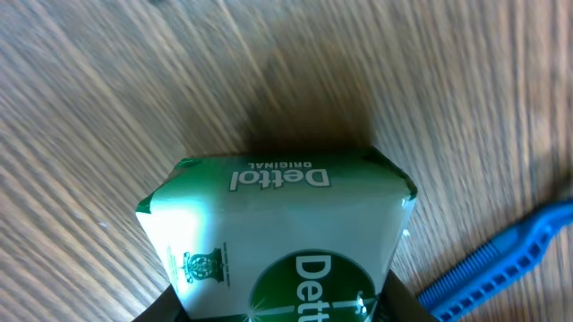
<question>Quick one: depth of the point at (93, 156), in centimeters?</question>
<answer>roughly 8.1 centimeters</answer>
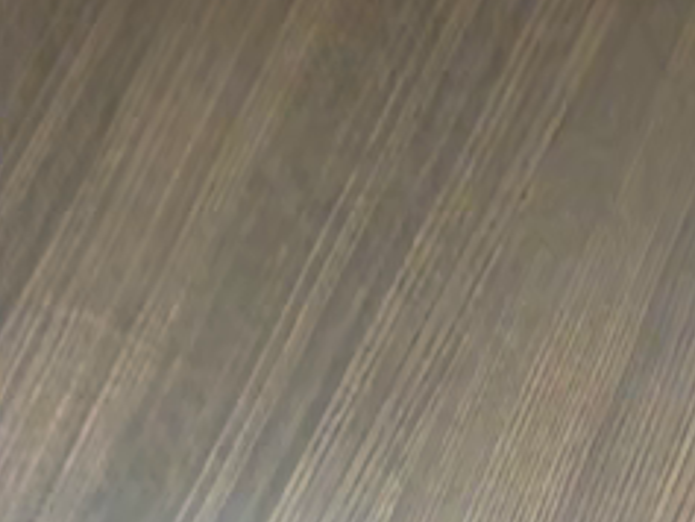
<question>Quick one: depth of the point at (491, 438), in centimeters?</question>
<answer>roughly 30.3 centimeters</answer>
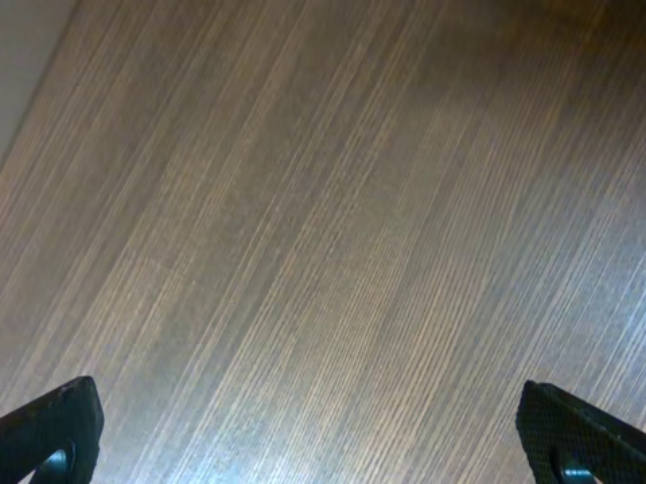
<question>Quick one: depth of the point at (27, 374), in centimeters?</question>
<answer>roughly 33.8 centimeters</answer>
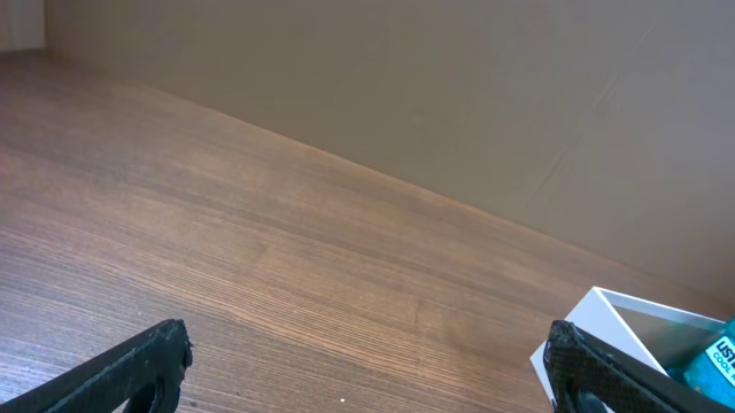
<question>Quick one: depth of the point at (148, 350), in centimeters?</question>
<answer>roughly 7.9 centimeters</answer>
